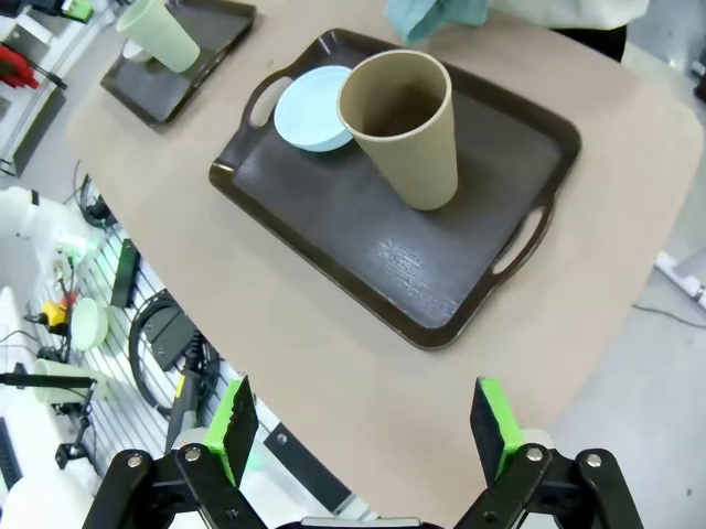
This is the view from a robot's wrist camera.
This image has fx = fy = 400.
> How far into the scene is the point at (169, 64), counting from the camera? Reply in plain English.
The point at (169, 64) lies at roughly 60.5 centimeters from the camera.
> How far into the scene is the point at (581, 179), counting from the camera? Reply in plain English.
The point at (581, 179) lies at roughly 37.0 centimeters from the camera.
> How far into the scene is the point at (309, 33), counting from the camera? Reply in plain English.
The point at (309, 33) lies at roughly 54.5 centimeters from the camera.
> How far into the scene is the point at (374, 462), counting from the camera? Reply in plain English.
The point at (374, 462) lies at roughly 37.7 centimeters from the camera.
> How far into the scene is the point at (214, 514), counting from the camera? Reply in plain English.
The point at (214, 514) lies at roughly 7.1 centimeters from the camera.
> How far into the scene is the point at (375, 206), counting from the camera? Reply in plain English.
The point at (375, 206) lies at roughly 43.3 centimeters from the camera.
